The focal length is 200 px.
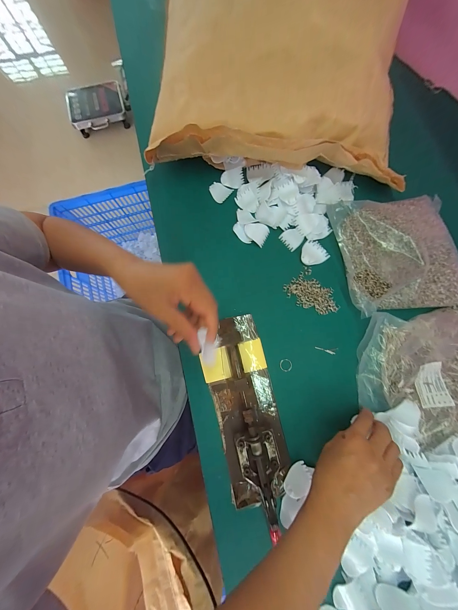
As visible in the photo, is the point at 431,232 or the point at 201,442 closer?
the point at 201,442

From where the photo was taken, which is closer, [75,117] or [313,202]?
[313,202]

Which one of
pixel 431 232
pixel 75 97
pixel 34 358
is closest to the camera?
pixel 34 358

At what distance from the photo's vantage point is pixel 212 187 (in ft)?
1.372

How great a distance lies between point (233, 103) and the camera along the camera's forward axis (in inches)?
12.88

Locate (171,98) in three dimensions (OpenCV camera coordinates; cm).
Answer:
(-10.3, -37.0, 36.6)

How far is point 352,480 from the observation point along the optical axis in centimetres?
24.4

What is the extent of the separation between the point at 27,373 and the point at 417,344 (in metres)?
0.531

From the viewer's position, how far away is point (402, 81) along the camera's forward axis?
19.91 inches

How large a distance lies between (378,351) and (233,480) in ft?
1.049

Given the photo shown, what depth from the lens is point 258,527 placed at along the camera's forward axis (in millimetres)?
298

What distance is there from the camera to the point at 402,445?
0.301 metres

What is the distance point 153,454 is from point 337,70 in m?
0.777

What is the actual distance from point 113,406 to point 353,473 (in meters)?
0.294

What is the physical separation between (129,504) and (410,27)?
1.555 m

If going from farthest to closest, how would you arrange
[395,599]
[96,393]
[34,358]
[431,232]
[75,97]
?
[75,97], [431,232], [395,599], [96,393], [34,358]

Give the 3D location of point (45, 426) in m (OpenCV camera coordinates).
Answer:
(-0.156, 0.103, 0.174)

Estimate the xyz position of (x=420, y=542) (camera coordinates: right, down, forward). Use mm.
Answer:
(244, 304, 261)

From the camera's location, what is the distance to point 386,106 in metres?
0.379

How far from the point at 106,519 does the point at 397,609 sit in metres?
0.490

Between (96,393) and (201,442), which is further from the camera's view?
(201,442)

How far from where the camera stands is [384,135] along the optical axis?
1.325 ft

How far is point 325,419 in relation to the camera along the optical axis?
1.163ft
